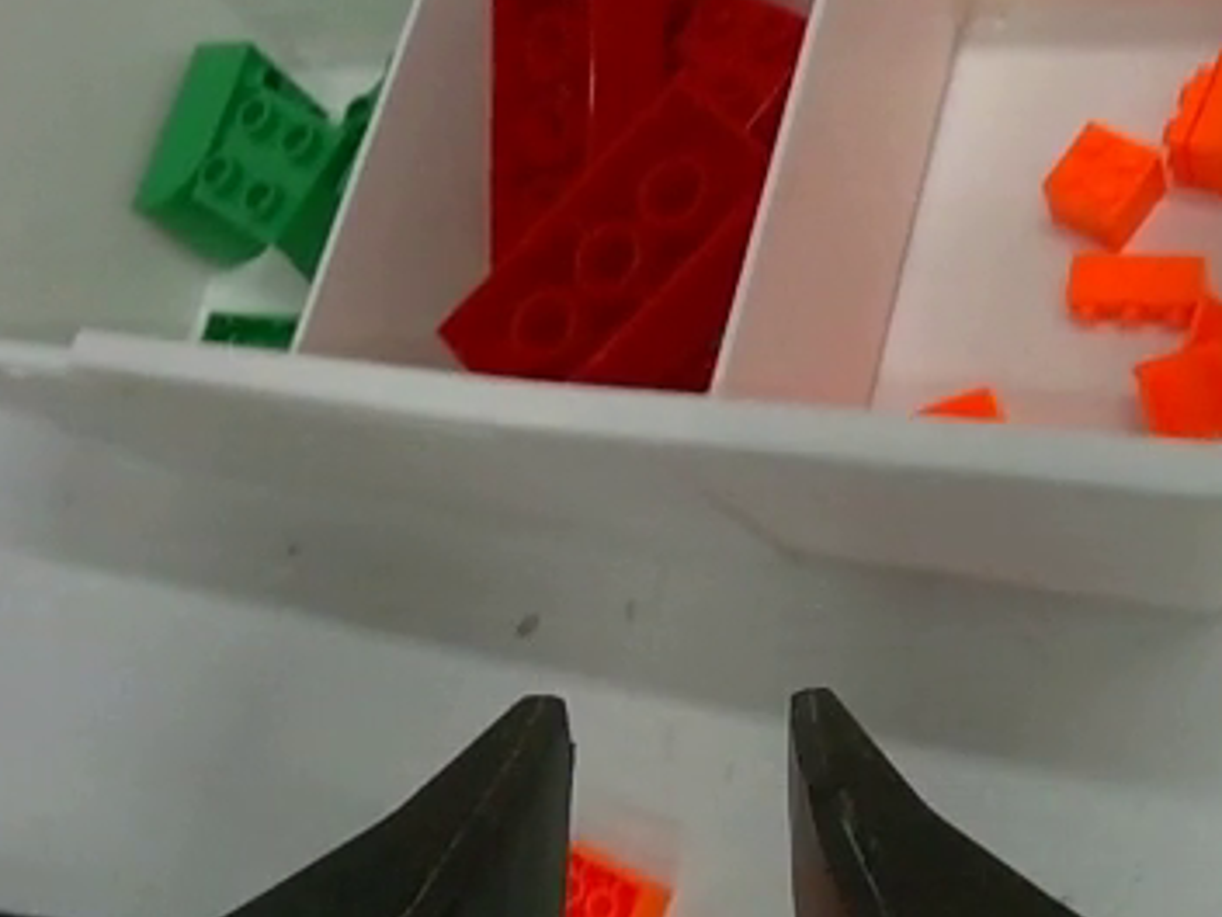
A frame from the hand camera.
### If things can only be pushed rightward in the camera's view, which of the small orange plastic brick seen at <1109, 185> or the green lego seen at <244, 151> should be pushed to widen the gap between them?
the small orange plastic brick

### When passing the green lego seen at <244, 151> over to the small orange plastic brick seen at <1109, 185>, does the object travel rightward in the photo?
yes

